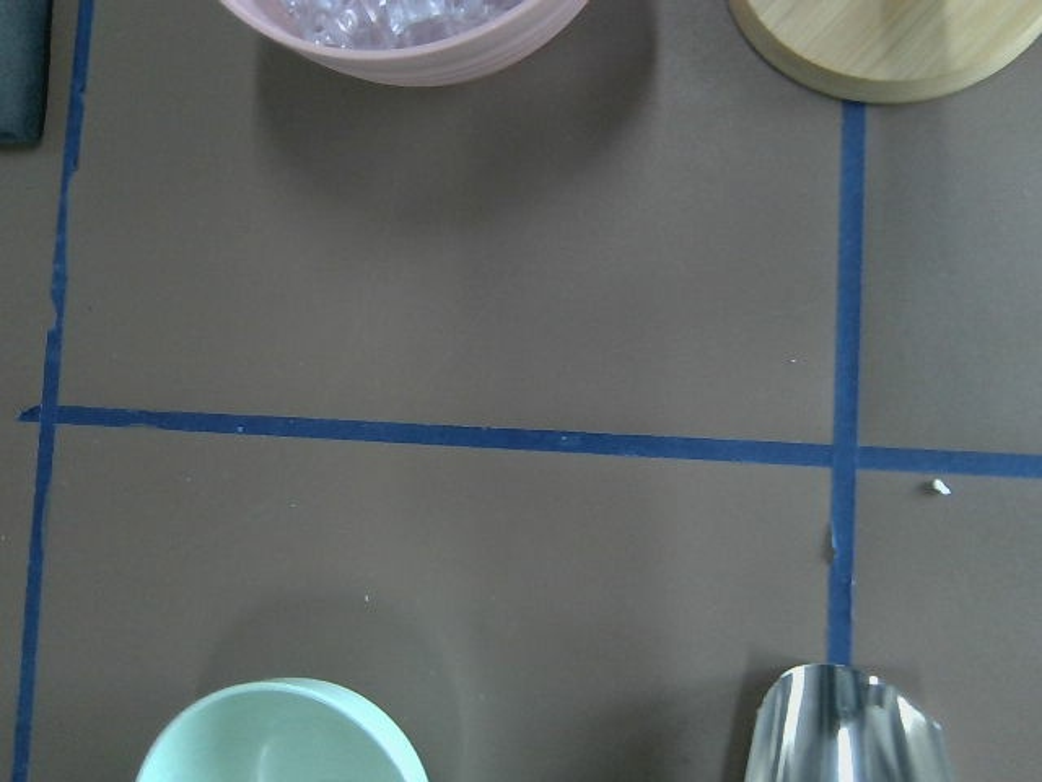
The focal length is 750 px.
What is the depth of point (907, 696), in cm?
31.8
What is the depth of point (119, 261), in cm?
39.9
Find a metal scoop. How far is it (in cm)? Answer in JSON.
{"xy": [834, 724], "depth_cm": 31.0}
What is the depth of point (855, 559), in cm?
32.5
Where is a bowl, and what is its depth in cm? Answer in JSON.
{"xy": [280, 729], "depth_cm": 35.5}
